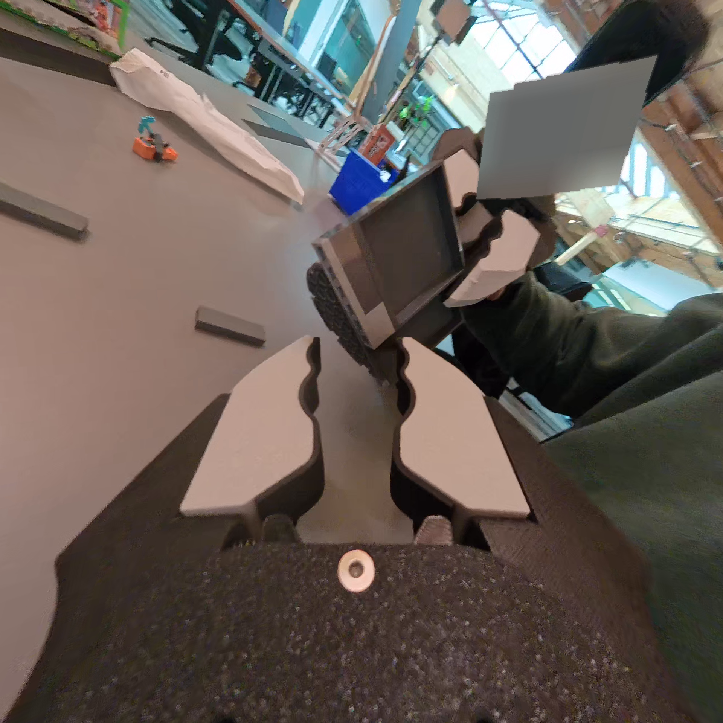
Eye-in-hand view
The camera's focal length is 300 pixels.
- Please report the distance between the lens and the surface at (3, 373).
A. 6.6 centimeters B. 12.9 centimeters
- B
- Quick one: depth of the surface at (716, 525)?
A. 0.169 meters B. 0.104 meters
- A
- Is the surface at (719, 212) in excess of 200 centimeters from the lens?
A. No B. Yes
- B
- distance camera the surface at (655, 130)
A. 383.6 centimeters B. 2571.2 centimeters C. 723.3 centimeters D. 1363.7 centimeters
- A
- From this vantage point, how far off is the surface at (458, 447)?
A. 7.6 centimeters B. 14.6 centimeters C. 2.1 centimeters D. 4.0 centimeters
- A
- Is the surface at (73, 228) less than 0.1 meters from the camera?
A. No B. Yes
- A
